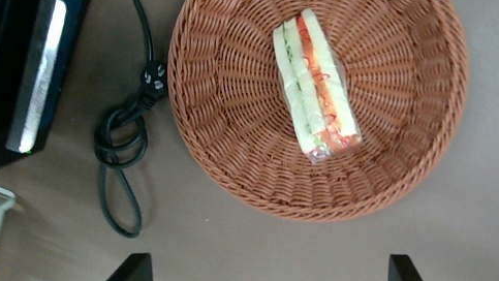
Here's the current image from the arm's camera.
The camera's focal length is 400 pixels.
- Which one are the fingertips closer to: the sandwich or the basket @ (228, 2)?
- The sandwich
